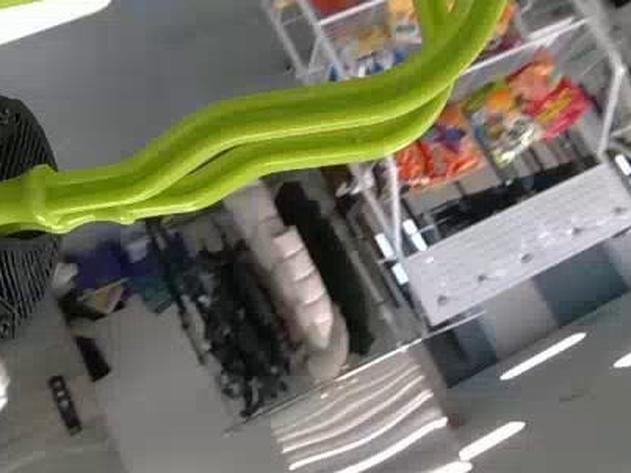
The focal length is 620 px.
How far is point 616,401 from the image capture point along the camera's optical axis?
4.965m

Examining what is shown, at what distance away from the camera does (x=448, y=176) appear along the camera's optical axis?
1760 mm

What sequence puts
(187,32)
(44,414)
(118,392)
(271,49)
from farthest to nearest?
(118,392) > (44,414) > (271,49) > (187,32)

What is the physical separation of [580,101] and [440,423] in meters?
2.607

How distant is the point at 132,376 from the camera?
4.949m

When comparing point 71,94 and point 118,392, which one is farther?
point 118,392

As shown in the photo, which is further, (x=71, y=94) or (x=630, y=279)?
(x=630, y=279)

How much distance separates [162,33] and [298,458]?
2564 mm

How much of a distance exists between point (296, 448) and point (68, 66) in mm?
2541

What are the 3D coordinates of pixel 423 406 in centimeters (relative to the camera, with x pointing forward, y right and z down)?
(391.5, 66.4, 105.7)

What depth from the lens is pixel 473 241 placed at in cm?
174.1

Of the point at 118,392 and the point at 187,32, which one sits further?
the point at 118,392

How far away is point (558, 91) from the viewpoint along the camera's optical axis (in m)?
1.821

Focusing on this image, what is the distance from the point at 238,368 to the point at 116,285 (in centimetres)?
147.0

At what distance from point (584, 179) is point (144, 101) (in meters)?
1.948

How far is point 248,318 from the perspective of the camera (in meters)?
3.426

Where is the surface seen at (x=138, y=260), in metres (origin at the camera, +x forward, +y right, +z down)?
(4.295, -1.259, 0.172)

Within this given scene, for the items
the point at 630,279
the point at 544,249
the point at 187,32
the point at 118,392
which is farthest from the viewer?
the point at 630,279

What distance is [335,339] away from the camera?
3.428m

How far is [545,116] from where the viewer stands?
182.3 centimetres

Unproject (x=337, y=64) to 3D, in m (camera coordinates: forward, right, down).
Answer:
(1.537, 0.053, -0.430)

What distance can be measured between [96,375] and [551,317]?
647.8 cm

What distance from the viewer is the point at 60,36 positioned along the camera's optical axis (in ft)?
7.199
